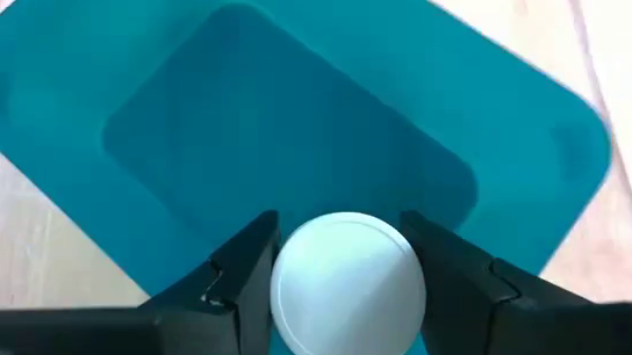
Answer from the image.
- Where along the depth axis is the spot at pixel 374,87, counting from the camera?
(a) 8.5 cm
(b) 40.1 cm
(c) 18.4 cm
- c
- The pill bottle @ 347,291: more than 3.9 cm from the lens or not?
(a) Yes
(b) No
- a
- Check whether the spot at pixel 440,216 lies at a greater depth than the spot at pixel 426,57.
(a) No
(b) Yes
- b
